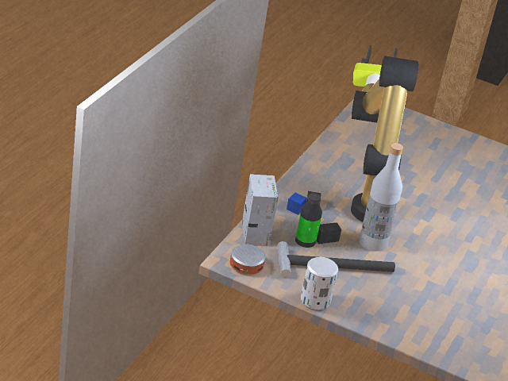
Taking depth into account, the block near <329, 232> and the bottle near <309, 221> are 8 centimetres apart.
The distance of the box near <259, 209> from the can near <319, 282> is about 27 centimetres.
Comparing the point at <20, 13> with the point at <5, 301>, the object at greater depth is the point at <20, 13>.
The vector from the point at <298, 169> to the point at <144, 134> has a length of 44 centimetres.
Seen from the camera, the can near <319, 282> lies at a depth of 298 centimetres.
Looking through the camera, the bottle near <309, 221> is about 318 centimetres away.
